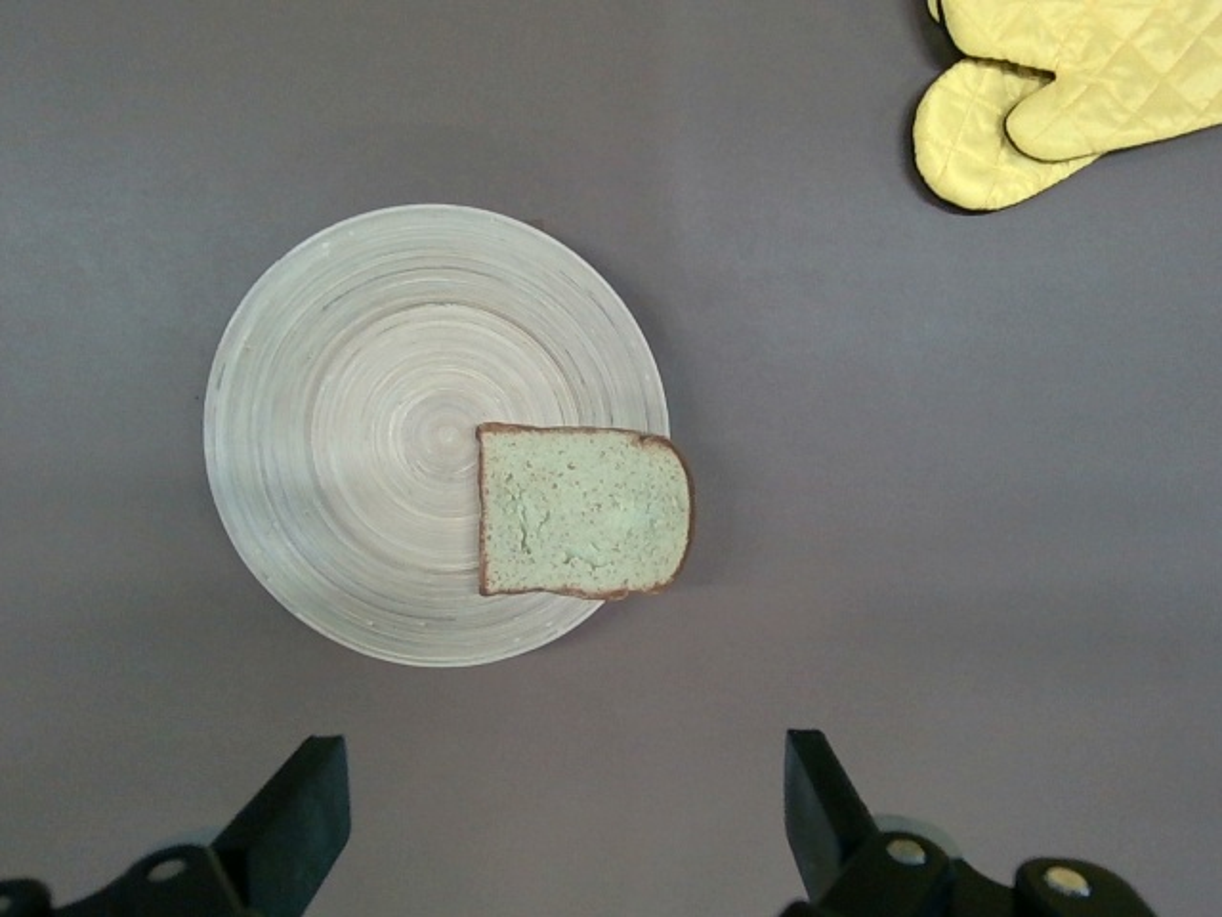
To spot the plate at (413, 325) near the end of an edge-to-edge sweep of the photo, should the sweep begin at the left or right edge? right
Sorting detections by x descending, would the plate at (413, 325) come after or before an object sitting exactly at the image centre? after
